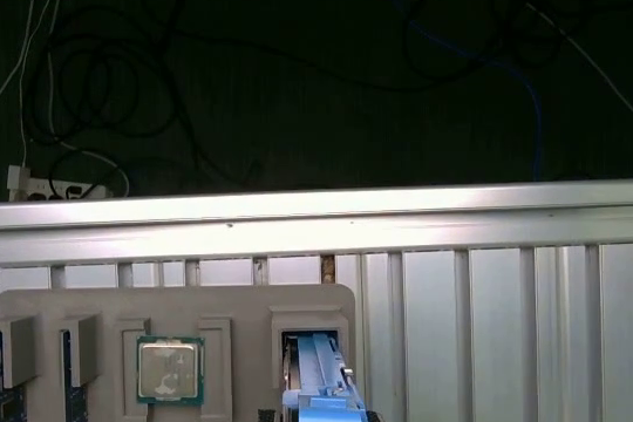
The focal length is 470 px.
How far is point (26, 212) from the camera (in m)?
0.269
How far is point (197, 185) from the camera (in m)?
1.093
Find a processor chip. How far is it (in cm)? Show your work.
Pixel: (171, 379)
Endpoints: (138, 370), (202, 370)
Size in the image = 202 − 138 = 64 px
True size ≈ 3.5 cm
Distance from the camera = focal length × true size ÷ size in the image = 470 × 3.5 ÷ 64 = 25.7 cm
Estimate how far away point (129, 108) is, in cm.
109.2
